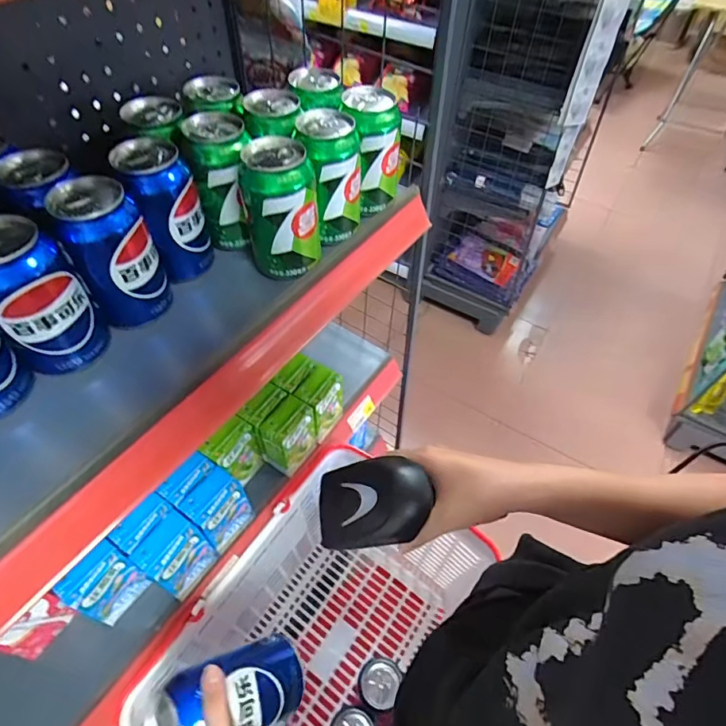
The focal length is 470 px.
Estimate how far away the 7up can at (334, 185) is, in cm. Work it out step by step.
Edge pixels: (314, 108), (346, 239)
Physical span: about 12.9 cm
Span in the image = sqrt((346 - 314)^2 + (239 - 108)^2) = 135 px
Distance from the camera = focal length * physical span / span in the image = 470 * 12.9 / 135 = 44.9 cm
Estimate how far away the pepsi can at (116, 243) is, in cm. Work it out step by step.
Edge pixels: (69, 178), (156, 319)
Physical span: about 13.3 cm
Span in the image = sqrt((156 - 69)^2 + (319 - 178)^2) = 166 px
Distance from the camera = focal length * physical span / span in the image = 470 * 13.3 / 166 = 37.7 cm
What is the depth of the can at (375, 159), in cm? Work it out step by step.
Edge pixels: (358, 85), (381, 210)
Physical span: about 13.2 cm
Span in the image = sqrt((381 - 358)^2 + (210 - 85)^2) = 127 px
Distance from the camera = focal length * physical span / span in the image = 470 * 13.2 / 127 = 48.9 cm
